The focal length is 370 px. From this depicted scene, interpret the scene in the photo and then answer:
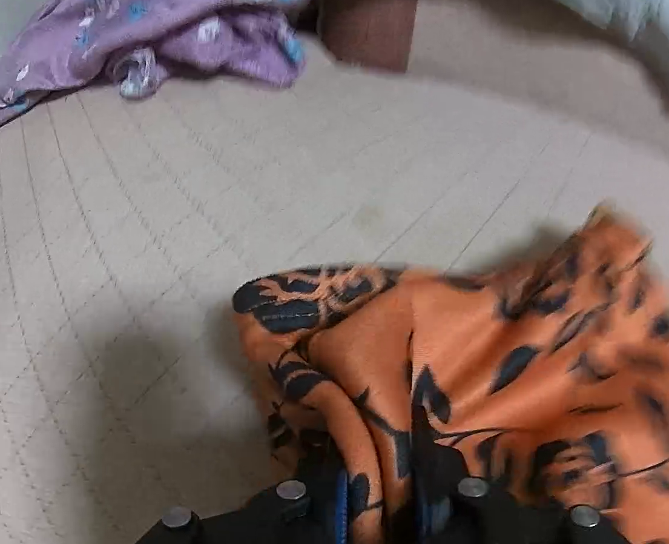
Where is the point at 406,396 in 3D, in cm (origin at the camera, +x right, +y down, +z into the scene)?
(2.1, 3.6, 10.2)

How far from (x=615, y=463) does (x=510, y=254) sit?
0.489 ft

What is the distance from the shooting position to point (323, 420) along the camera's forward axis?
100mm

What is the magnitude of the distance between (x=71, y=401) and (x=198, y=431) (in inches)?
2.95

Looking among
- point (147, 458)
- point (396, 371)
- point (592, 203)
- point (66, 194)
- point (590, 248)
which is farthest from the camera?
point (592, 203)

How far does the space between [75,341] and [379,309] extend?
0.165 meters

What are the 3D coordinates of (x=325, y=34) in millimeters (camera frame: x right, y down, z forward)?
(-18, -288, 384)

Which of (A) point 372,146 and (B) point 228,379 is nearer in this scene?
(B) point 228,379

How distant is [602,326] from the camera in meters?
0.147

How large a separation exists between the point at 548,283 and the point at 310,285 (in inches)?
4.24

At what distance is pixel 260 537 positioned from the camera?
60 millimetres

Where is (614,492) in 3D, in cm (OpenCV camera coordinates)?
(10.8, 8.3, 9.5)

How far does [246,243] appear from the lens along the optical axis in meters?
0.209

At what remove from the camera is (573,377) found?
0.135m

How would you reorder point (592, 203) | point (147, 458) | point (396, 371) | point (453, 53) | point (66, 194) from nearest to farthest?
point (396, 371) → point (147, 458) → point (66, 194) → point (592, 203) → point (453, 53)

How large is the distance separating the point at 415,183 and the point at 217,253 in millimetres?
140

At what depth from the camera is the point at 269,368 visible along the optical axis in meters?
0.117

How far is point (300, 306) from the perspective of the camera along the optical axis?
129mm

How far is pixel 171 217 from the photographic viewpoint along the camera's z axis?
0.215 meters

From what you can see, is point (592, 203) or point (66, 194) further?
point (592, 203)

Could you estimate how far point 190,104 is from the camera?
28.4 cm

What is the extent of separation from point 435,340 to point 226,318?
10.6 cm

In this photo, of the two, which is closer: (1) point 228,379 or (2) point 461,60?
(1) point 228,379
